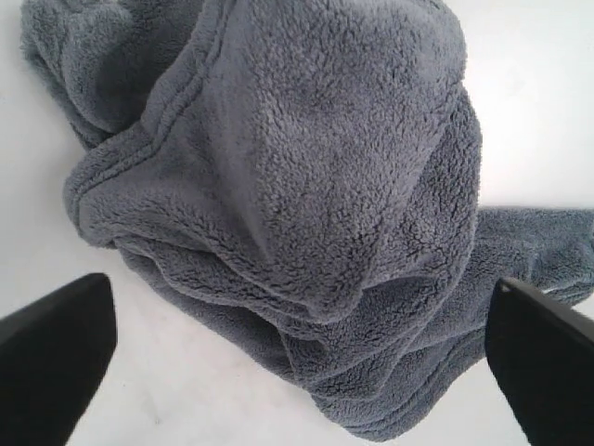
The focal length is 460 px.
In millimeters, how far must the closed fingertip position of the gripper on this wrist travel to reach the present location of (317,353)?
94

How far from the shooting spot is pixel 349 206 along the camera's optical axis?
0.148 meters

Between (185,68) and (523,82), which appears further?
(523,82)

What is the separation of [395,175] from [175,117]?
0.096 meters

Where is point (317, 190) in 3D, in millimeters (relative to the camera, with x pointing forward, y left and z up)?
(148, -7, 4)

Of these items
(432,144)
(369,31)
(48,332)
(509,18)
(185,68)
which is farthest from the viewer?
(509,18)

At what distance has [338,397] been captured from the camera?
22.6 cm

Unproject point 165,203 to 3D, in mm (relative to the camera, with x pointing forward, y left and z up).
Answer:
(177, 50, 0)

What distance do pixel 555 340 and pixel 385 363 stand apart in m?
0.133

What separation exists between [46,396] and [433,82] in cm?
13.7

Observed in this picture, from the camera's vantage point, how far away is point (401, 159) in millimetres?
150

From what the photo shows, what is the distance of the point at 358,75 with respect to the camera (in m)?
0.141

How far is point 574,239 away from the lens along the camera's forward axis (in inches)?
12.31

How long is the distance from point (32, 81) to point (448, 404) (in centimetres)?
33.7

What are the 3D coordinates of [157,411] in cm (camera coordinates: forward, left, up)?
(29.3, 8.8, -13.2)

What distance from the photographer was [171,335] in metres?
0.286

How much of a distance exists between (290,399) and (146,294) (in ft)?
0.389

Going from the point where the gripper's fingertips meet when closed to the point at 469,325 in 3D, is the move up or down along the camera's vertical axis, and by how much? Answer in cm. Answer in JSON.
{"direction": "down", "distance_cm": 3.8}

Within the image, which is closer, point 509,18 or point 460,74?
point 460,74

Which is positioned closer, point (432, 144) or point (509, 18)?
point (432, 144)

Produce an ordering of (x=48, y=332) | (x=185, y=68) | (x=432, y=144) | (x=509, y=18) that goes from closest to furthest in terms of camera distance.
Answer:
(x=48, y=332), (x=432, y=144), (x=185, y=68), (x=509, y=18)

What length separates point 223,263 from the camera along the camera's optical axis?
0.184 m

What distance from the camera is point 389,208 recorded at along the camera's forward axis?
5.92 inches

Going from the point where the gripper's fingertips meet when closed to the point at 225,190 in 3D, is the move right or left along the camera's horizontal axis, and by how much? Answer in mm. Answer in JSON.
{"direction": "left", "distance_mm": 30}

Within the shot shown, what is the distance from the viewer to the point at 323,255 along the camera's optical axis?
0.150 m

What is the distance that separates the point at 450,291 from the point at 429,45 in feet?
0.303

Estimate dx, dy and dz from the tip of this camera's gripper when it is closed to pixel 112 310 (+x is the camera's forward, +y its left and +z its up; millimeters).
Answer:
(1, 50, 6)
